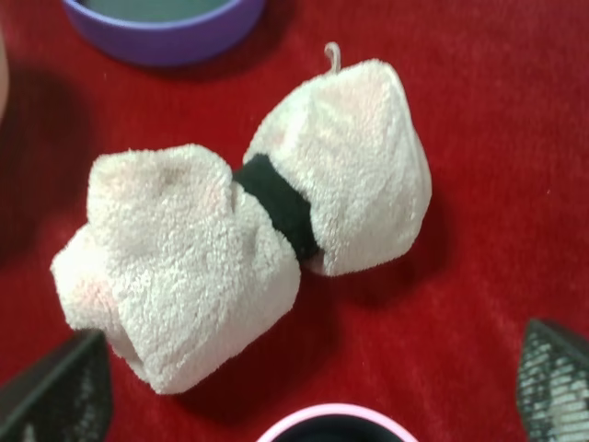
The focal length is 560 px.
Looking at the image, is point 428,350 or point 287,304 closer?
point 287,304

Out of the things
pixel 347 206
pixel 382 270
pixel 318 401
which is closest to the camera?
pixel 347 206

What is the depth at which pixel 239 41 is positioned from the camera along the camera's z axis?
370 millimetres

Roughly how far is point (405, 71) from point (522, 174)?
100 millimetres

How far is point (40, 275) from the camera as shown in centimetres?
29.5

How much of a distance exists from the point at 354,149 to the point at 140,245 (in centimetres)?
10.0

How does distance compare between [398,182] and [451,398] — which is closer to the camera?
[398,182]

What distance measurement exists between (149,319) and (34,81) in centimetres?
20.6

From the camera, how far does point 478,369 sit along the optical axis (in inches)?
11.35

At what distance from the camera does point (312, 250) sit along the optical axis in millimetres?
265

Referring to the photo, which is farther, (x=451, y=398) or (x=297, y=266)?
(x=451, y=398)

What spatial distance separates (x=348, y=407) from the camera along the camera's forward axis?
0.226 m

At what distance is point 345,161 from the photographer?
0.246 m

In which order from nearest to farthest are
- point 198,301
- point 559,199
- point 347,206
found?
point 198,301
point 347,206
point 559,199

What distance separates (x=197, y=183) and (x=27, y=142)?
163mm

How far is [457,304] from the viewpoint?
0.303 meters

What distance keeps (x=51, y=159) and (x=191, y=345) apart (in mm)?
164

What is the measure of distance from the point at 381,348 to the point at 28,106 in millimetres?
249

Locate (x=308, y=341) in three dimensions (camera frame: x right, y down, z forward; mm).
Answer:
(6, 62, 289)

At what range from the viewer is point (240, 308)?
22.8cm

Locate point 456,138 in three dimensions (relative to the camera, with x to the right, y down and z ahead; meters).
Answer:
(0.099, -0.052, 0.349)

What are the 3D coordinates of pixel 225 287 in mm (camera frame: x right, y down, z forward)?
(-28, 26, 220)

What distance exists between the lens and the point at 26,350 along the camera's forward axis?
27.9 centimetres
